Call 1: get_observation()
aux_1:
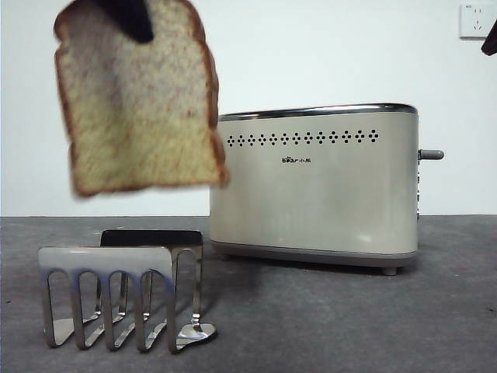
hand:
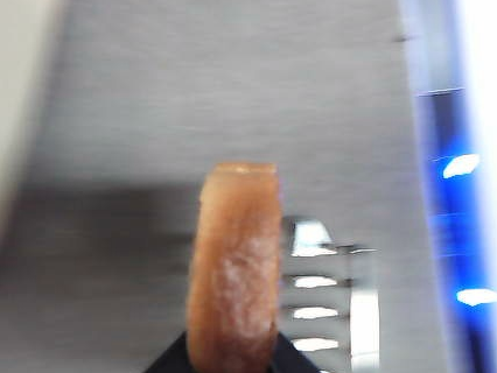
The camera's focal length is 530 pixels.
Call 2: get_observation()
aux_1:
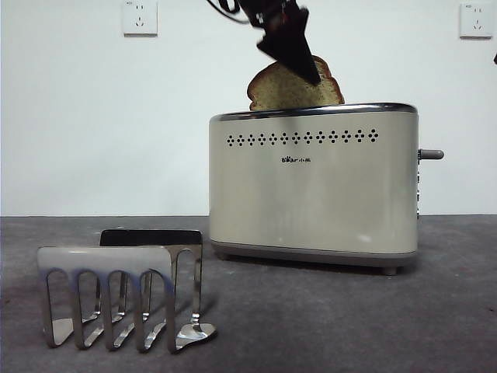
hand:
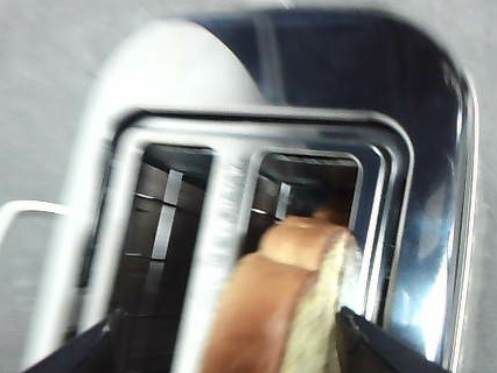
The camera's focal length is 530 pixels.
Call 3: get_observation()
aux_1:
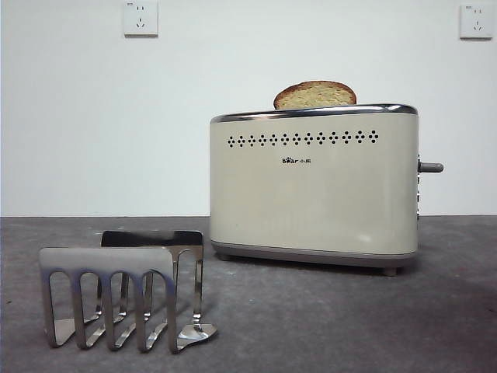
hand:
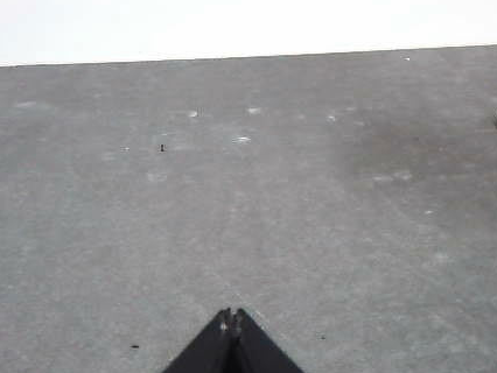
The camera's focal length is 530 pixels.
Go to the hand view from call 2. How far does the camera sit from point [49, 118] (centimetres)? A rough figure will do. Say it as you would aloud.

Forty-nine centimetres

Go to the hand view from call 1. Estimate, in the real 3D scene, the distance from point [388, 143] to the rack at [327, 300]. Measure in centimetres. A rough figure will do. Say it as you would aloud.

Ten centimetres

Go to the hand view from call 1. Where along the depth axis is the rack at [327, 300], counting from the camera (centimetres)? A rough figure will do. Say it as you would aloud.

Thirty-two centimetres

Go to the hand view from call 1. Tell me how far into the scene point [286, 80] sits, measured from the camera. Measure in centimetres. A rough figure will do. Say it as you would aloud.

Thirty-four centimetres

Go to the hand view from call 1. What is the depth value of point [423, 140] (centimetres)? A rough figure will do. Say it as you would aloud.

Thirty-three centimetres

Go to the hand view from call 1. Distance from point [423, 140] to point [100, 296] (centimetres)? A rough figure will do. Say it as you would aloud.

Twenty-two centimetres

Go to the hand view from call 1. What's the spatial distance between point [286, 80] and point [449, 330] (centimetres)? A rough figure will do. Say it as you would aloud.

Eighteen centimetres

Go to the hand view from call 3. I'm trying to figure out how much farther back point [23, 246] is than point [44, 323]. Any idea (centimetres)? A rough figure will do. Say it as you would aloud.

Six centimetres

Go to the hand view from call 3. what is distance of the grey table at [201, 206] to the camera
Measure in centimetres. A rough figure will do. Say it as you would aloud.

Thirty-nine centimetres

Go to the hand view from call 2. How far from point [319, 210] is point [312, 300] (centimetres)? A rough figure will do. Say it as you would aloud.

Seven centimetres

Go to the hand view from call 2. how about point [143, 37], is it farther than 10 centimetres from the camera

Yes

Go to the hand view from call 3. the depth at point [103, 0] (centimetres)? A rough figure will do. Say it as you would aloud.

Sixty-eight centimetres

